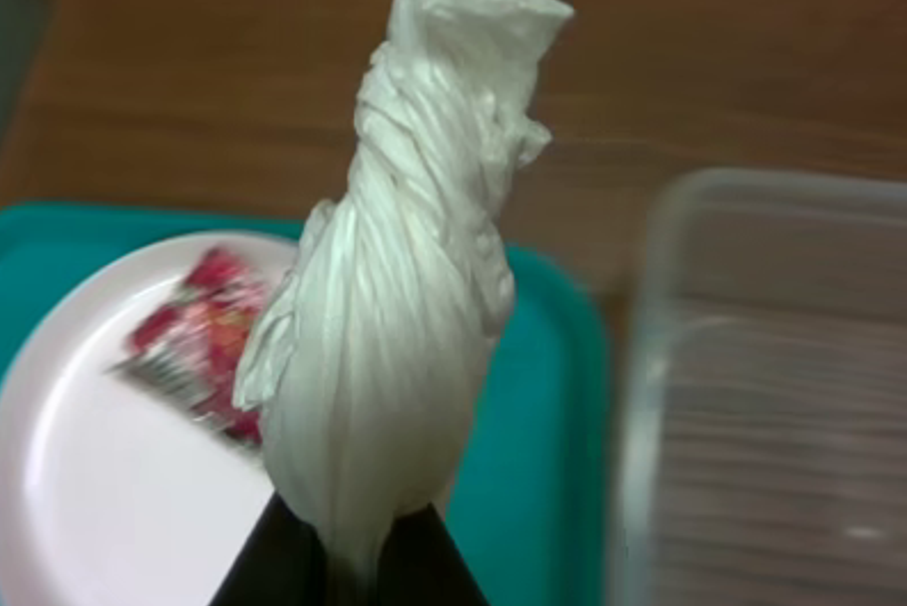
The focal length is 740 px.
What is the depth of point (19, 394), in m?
0.312
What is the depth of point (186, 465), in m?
0.305
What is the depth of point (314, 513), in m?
0.076
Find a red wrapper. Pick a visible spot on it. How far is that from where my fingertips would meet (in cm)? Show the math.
Where the fingertips would meet: pixel (346, 507), depth ≈ 9.5 cm
Red wrapper: pixel (188, 341), depth ≈ 31.1 cm
Forward = object depth - fingertip depth = 31.1 - 9.5 = 21.6 cm
Right of the fingertips ≈ -6.7 cm
Down from the fingertips ≈ 1.0 cm
Straight-line distance = sqrt(forward^2 + right^2 + down^2) = sqrt(21.6^2 + (-6.7)^2 + 1.0^2) = 22.6 cm
